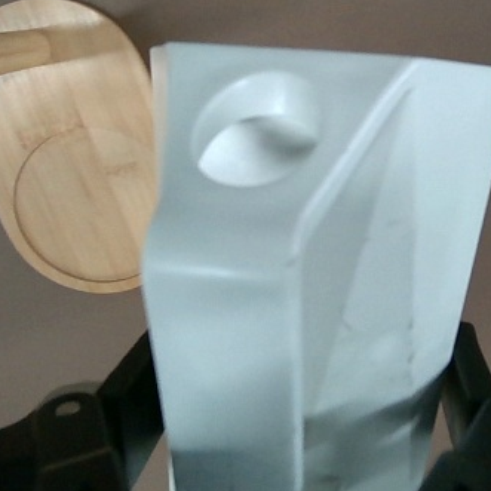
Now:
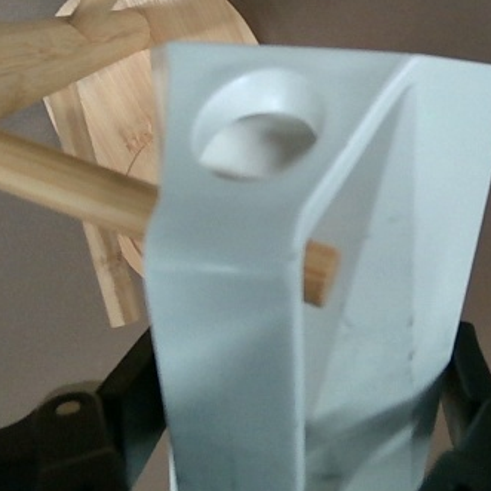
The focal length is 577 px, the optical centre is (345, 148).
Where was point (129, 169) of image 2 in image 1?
[23, 166]
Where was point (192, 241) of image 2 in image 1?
moved
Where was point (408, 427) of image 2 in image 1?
moved
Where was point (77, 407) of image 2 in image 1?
on the gripper
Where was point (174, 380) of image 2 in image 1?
moved
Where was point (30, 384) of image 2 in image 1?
out of view
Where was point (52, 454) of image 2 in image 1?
on the gripper
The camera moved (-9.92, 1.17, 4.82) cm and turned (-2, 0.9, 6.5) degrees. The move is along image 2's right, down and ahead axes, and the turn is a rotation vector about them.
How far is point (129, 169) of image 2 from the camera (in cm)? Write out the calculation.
Match in image 1: (23, 166)
Lens distortion: small
With the camera's turn undone = (23, 166) rotated by (2, -0.9, -6.5) degrees = (15, 183)
Parallax in x = 15 - 129 = -114 px
Pixels from centre = 15 - 345 = -330 px
Depth = (focal length × move right - pixels from centre × move ahead) / parallax = (577 × (-9.92) - (-330) × 4.82) / (-114) = (-5723.84 - (-1590.6)) / (-114) = -4133.24 / (-114) = 36.3 cm
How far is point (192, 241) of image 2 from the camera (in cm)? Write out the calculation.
Match in image 1: it moved, so can't triangulate
Depth by eye ≈ 9.8 cm
